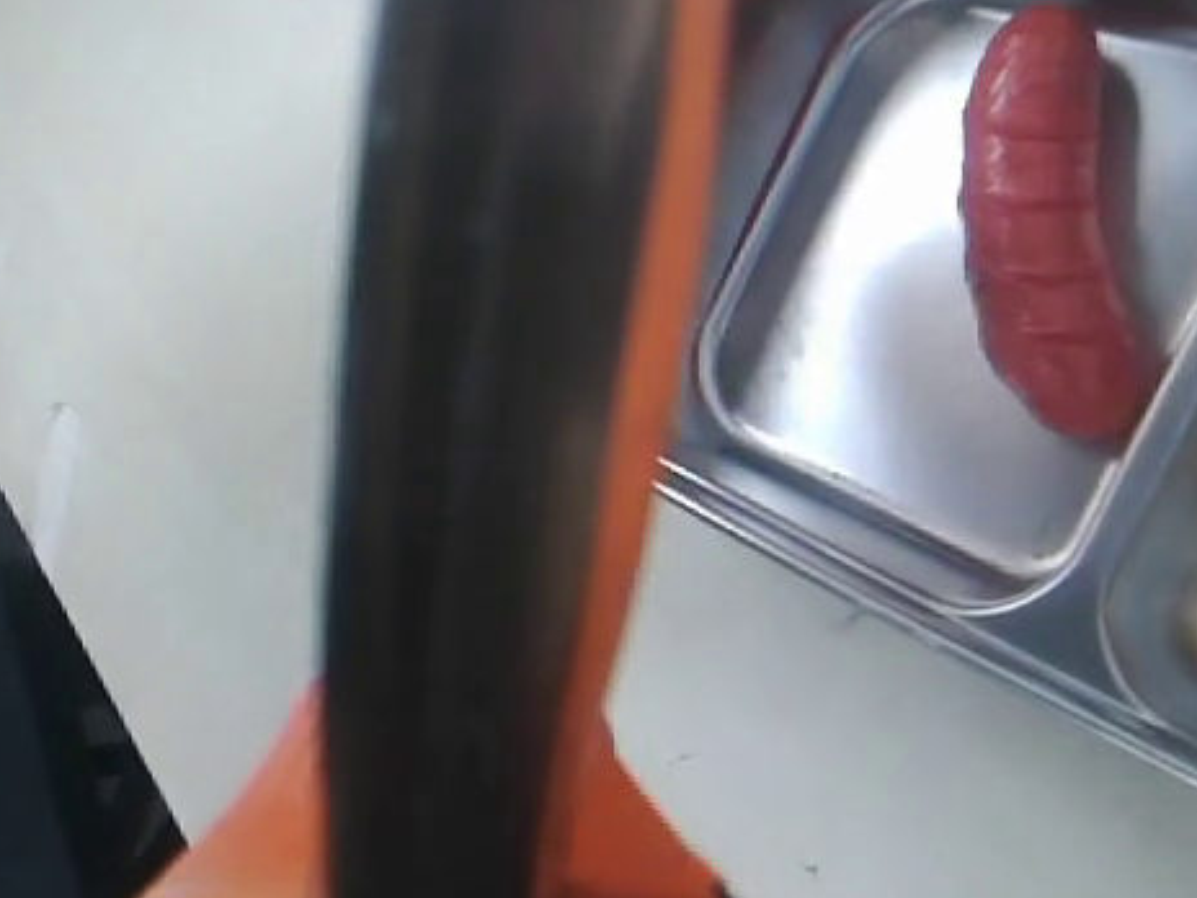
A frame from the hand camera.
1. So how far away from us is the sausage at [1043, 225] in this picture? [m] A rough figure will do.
Approximately 0.27 m.
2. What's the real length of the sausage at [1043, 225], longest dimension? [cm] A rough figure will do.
My estimate is 9 cm.
